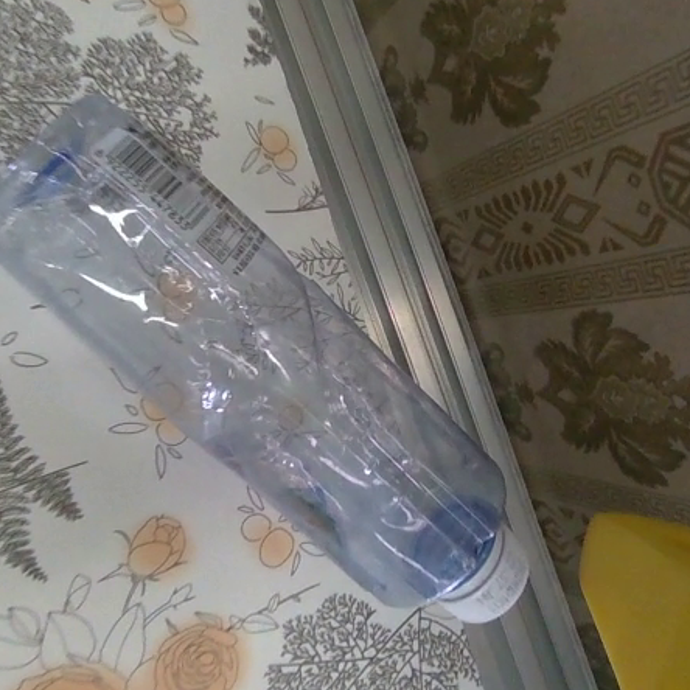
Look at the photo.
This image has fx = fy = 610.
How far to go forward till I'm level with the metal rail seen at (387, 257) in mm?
140 millimeters.
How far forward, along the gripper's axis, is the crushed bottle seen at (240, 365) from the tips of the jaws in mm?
64 millimeters.
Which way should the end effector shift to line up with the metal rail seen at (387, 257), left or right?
Right.
